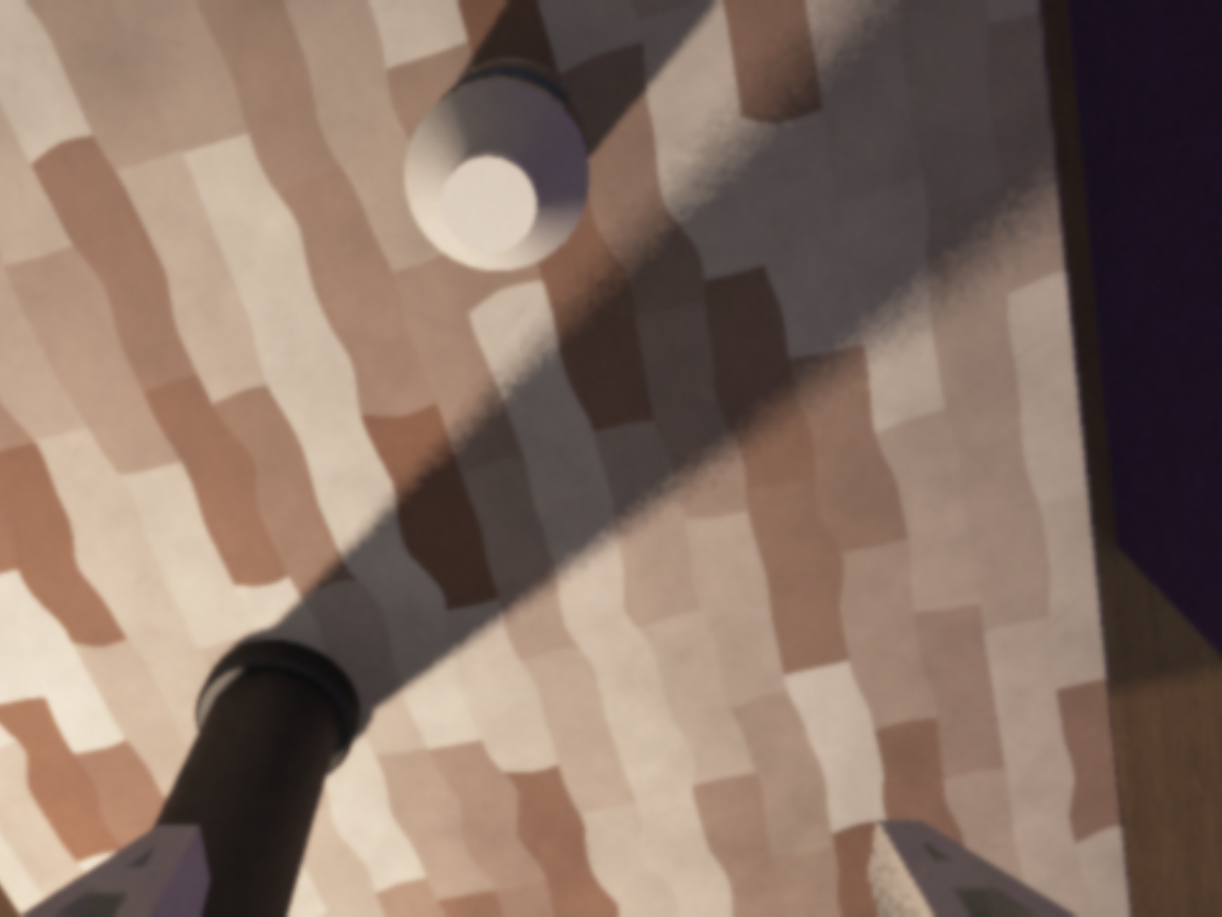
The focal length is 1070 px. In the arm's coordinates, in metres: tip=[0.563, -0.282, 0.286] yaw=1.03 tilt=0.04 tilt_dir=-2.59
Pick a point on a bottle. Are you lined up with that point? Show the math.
Bottle: at (495, 179)
Where the gripper would land: (556, 243)
Error right in the image ≈ -0.019 m
Error up in the image ≈ 0.030 m
Image right, in the arm's axes = (cos(yaw), sin(yaw)) = (cos(1.03), sin(1.03)) = (0.515, 0.857)
Image up, in the arm's axes = (-sin(yaw), cos(yaw)) = (-0.857, 0.515)
Move = error right × image right + error up × image up = -0.019 × (0.515, 0.857) + 0.030 × (-0.857, 0.515) = (-0.035, -0.001) m
New position = tip + move = (0.563, -0.282) + (-0.035, -0.001) = (0.528, -0.283) m
Distance to move = √((-0.035)² + (-0.001)²) = 0.035 m
Lined up (within 0.02 m)? 0.035 ≥ 0.02, so no
